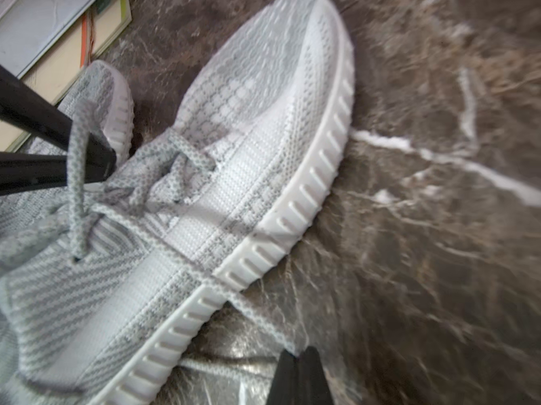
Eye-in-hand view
From the camera, how far is the desk at pixel (496, 259)?
a) 0.09 m b) 0.06 m
a
From the camera, how far is the spot at (162, 369)?
a) 0.12 m b) 0.23 m
a
Given the spot at (300, 7) and the spot at (121, 9), return the one farther from the camera.
a) the spot at (300, 7) b) the spot at (121, 9)
b
So how far away from us is the spot at (456, 178) in this picture?
a) 0.11 m b) 0.05 m c) 0.03 m d) 0.07 m
a
Relative to the spot at (365, 208), how far back does the spot at (209, 81) sit?
a) 0.03 m b) 0.06 m c) 0.11 m
a
What's the distance from my viewpoint to the spot at (331, 401)?
a) 0.07 m b) 0.02 m c) 0.01 m d) 0.03 m
a
I'm wondering how far the spot at (300, 7) is from the desk at pixel (496, 259).
a) 0.07 m b) 0.13 m c) 0.28 m
b
